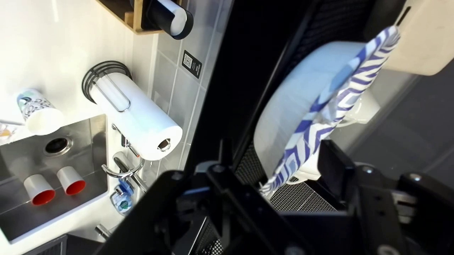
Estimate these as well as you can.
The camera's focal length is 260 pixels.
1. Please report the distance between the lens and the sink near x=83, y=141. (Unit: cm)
It's roughly 124.0cm from the lens.
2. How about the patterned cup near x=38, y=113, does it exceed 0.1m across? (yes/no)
no
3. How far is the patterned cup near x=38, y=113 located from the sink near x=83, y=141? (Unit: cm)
Roughly 62.2cm.
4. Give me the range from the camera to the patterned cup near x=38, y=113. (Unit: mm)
Looks like 662mm.
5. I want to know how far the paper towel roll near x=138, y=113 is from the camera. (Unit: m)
It's roughly 0.743m from the lens.
